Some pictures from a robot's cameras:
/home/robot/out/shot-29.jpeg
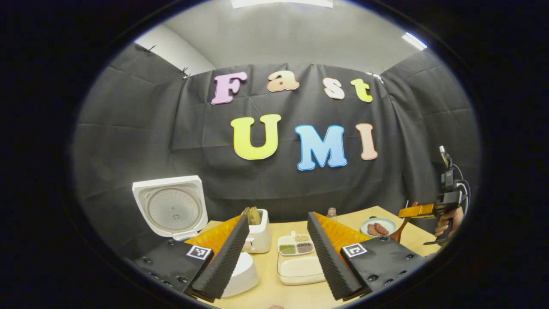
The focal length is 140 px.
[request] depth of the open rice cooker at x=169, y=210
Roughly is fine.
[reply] 0.32 m
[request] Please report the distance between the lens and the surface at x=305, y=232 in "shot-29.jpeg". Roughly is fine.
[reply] 0.63 m
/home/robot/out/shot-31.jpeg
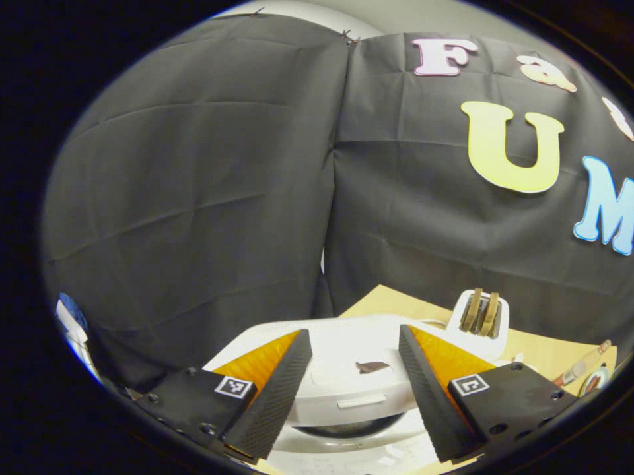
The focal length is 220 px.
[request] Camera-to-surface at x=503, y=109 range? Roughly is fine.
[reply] 0.32 m
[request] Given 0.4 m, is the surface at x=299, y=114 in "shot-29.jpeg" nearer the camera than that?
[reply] No
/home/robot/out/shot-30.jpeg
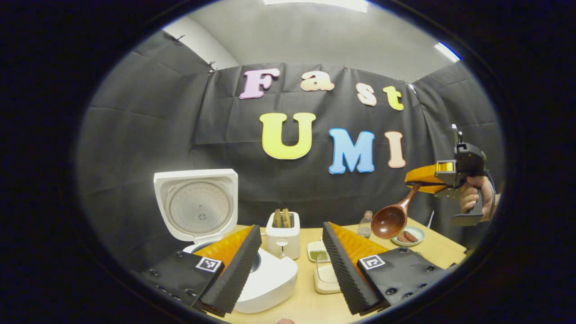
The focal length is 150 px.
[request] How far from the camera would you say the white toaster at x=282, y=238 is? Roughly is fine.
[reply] 0.45 m
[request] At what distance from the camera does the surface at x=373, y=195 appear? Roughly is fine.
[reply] 0.86 m
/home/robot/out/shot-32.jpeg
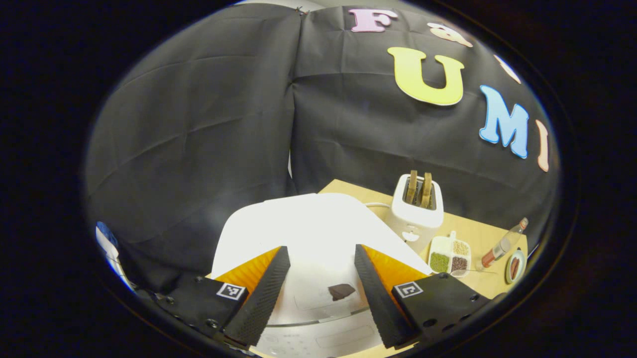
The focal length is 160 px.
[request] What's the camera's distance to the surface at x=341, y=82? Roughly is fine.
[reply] 0.57 m
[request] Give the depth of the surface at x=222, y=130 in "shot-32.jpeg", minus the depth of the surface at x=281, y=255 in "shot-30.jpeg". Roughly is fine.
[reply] 0.10 m
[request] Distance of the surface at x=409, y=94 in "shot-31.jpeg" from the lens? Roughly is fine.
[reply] 0.52 m
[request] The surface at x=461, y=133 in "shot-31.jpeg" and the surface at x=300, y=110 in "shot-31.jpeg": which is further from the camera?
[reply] The surface at x=300, y=110 in "shot-31.jpeg"
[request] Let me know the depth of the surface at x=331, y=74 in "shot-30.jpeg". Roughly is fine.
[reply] 0.91 m
